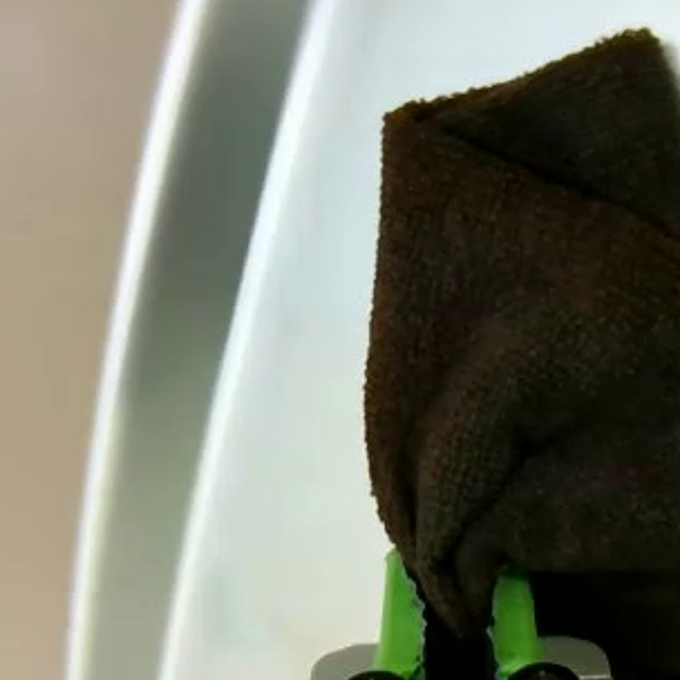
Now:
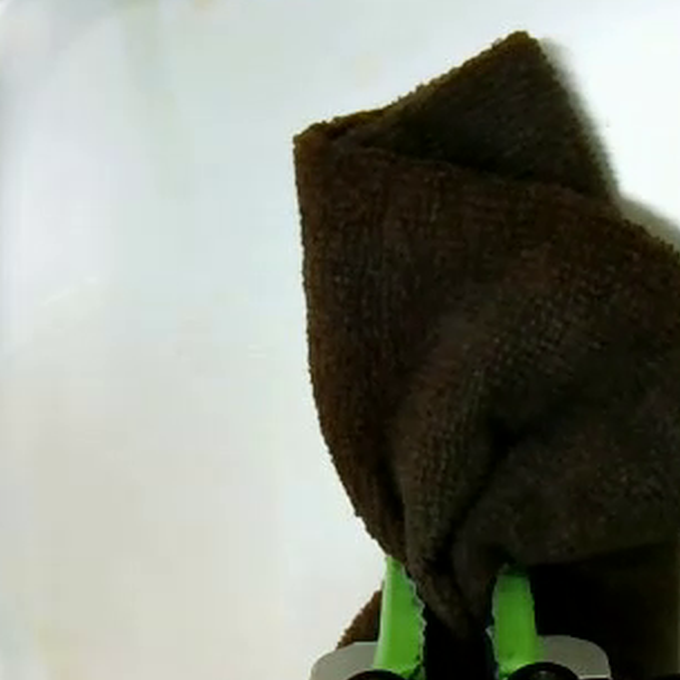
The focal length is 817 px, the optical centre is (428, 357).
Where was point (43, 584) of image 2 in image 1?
[318, 589]
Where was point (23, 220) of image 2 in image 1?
hidden
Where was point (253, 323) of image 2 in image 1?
out of view
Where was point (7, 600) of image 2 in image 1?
[240, 591]
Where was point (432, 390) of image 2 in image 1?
moved
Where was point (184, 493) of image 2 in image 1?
hidden
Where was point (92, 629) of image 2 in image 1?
hidden
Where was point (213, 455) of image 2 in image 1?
out of view
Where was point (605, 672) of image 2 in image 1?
on the gripper
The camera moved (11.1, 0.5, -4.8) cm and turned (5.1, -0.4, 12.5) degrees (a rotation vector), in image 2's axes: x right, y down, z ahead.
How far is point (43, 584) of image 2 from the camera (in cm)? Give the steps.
In image 1: (318, 589)
Lens distortion: too large to triangulate
Estimated depth ≈ 23.2 cm
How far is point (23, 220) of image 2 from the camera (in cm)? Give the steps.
In image 1: hidden, so can't triangulate
Estimated depth ≈ 21.3 cm
